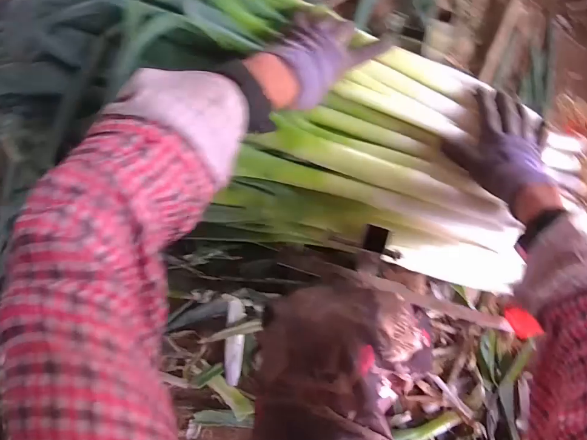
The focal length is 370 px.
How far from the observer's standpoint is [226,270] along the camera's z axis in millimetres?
762

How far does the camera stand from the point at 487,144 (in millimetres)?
390

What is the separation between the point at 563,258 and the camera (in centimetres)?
25.5

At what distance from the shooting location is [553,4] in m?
0.808

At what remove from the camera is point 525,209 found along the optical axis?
317 mm

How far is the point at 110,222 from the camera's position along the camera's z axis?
17.7cm

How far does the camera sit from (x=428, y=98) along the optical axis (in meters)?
0.400

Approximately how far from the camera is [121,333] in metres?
0.160
